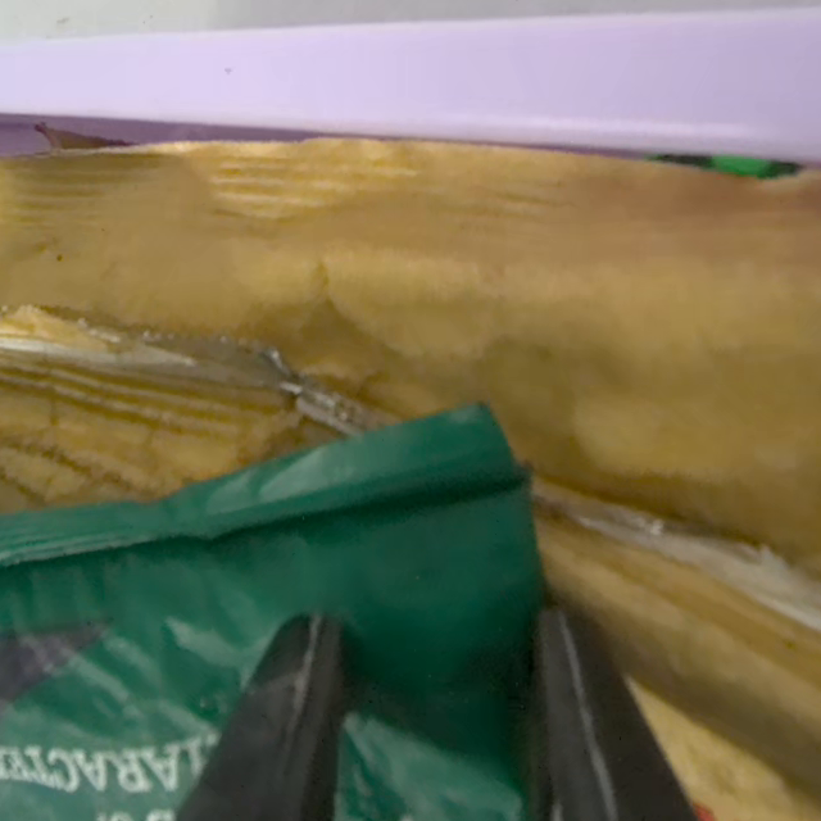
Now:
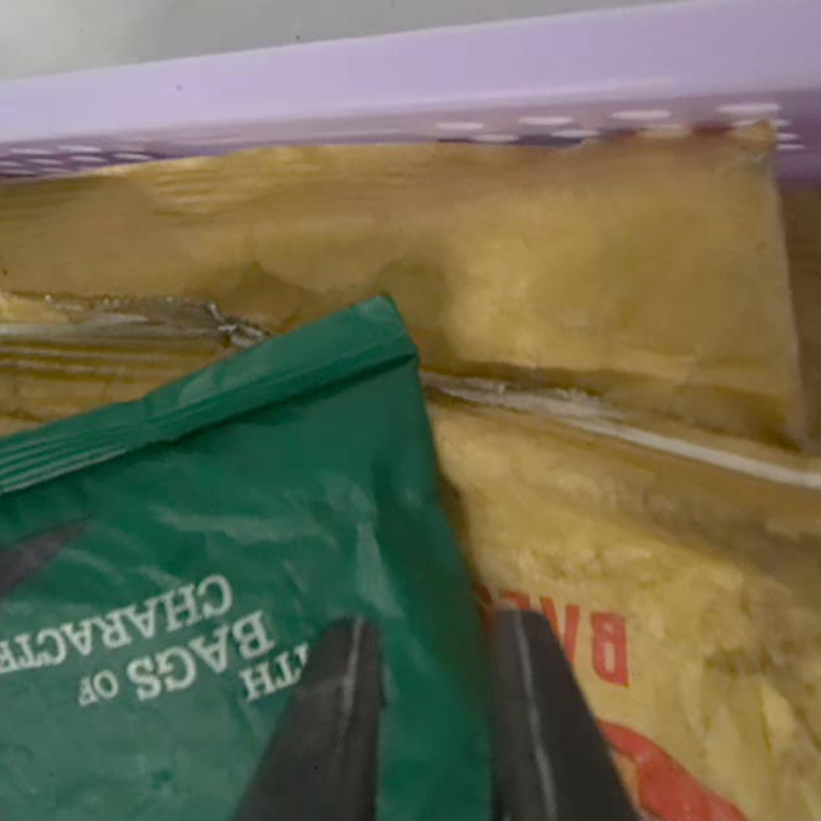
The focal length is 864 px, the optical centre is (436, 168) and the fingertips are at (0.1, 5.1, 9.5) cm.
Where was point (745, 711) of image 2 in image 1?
out of view
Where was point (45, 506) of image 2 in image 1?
[61, 594]
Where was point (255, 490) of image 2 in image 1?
[300, 632]
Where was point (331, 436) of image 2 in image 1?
[402, 582]
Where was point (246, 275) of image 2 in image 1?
[317, 315]
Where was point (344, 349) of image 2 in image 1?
[426, 465]
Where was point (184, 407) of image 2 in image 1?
[213, 514]
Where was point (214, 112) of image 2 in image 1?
[272, 106]
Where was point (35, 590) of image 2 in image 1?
[42, 702]
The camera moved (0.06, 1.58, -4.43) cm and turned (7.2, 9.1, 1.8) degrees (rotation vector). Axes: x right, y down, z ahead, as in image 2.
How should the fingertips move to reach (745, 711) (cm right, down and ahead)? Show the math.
Match in image 1: out of view, so can't triangulate
Depth by eye: about 11.8 cm
Right of the camera: about 4.2 cm
Down from the camera: about 6.9 cm
Offset = (right, down, depth) - fingertips = (4.2, 6.9, 11.8) - (0.1, 5.1, 9.5) = (4.1, 1.8, 2.3) cm
Between the fingers? no
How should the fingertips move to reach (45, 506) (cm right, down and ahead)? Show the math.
Match in image 1: (61, 594)
Lens distortion: small
With the camera's turn undone = (61, 594) rotated by (-7.2, -9.1, -1.8) degrees = (-137, 804)
Shift in y = 804 - 506 = 298 px
Pixels from centre = 804 - 168 = 636 px
Depth = (focal length * move down - pixels from centre * move ahead) / shift = (864 * 1.58 - 636 * (-4.43)) / 298 = (1365.12 - (-2817.48)) / 298 = 4182.6 / 298 = 14.0 cm
Right of the camera: about -6.4 cm
Down from the camera: about 5.1 cm
Offset = (right, down, depth) - fingertips = (-6.4, 5.1, 14.0) - (0.1, 5.1, 9.5) = (-6.5, 0.0, 4.5) cm
Between the fingers? no
